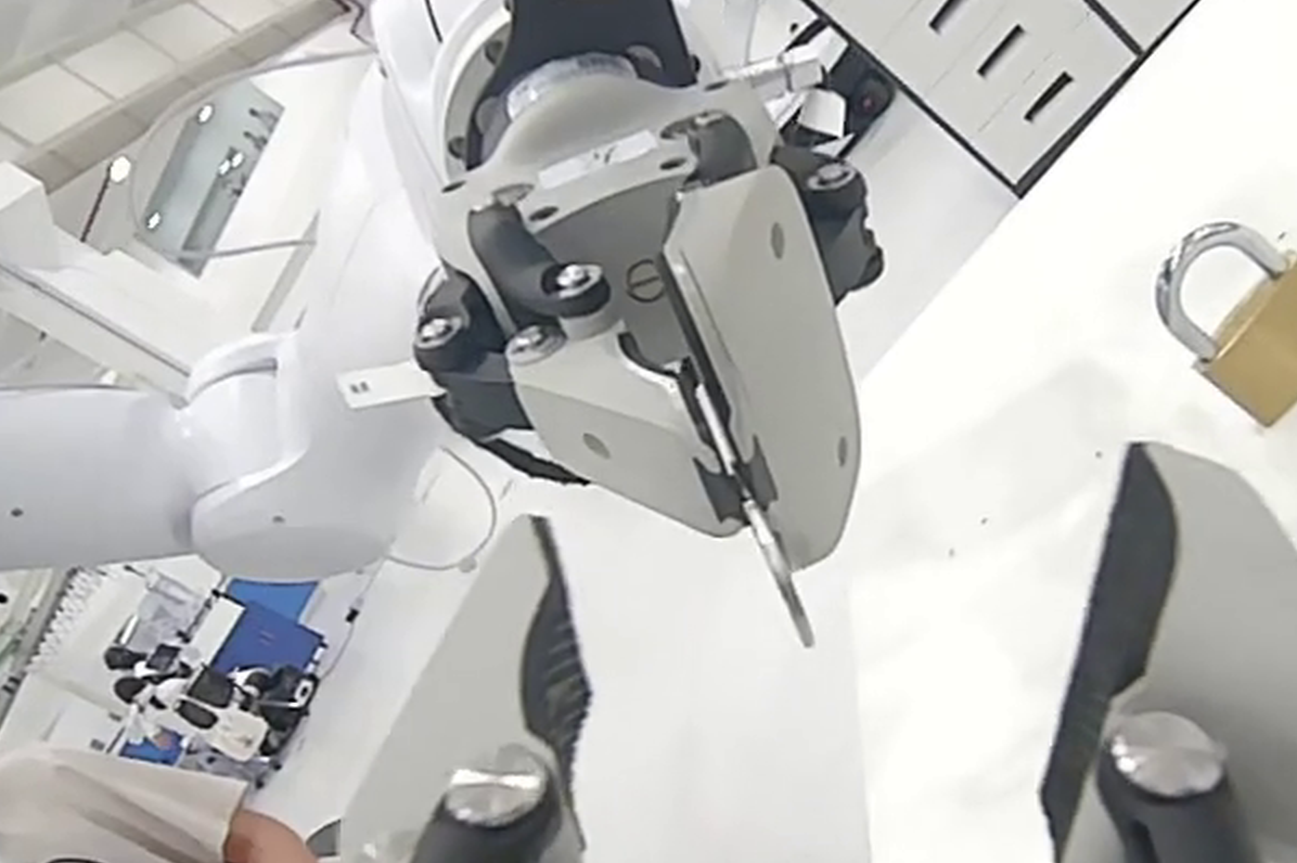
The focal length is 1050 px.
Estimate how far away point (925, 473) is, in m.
0.503
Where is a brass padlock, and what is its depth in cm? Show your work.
Location: (1282, 337)
Opposite edges: (1199, 366), (1296, 257)
Span in pixels = sqrt((1296 - 1199)^2 + (366 - 257)^2) = 146 px
Real span ≈ 4.0 cm
Depth = focal length * real span / span in pixels = 1050 * 4.0 / 146 = 28.8 cm
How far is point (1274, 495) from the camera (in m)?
0.300
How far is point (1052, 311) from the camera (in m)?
0.475
